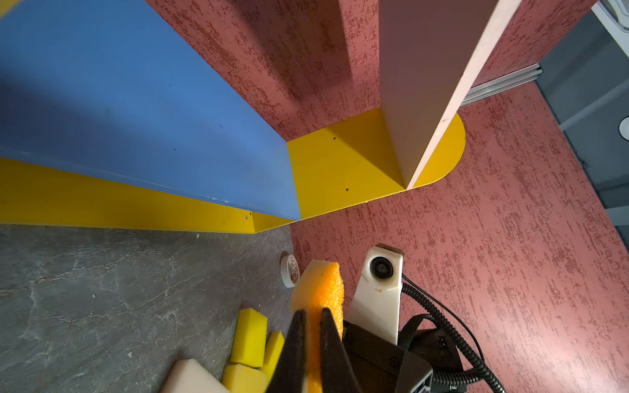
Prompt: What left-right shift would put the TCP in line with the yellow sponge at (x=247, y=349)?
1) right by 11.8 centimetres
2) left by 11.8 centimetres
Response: 2

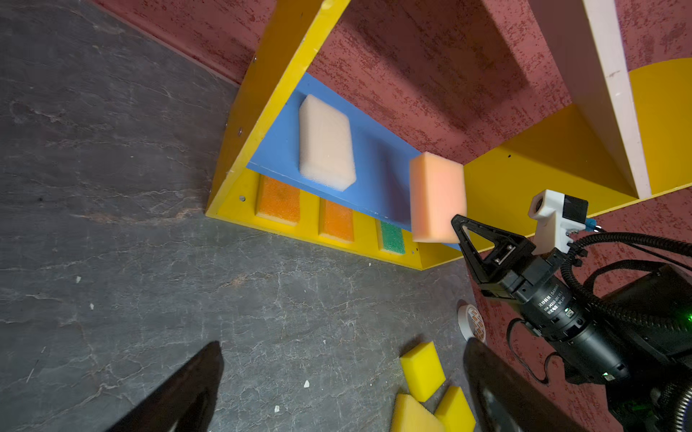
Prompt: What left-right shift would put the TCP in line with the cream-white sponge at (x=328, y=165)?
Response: left by 1.5 centimetres

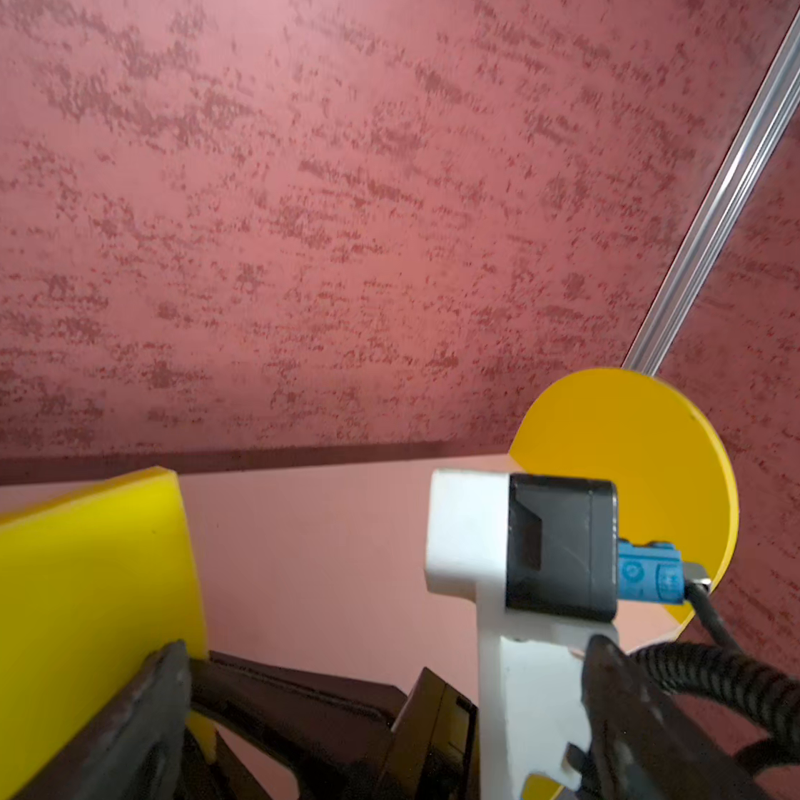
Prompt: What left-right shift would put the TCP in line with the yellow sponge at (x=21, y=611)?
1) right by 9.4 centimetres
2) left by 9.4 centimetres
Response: 2

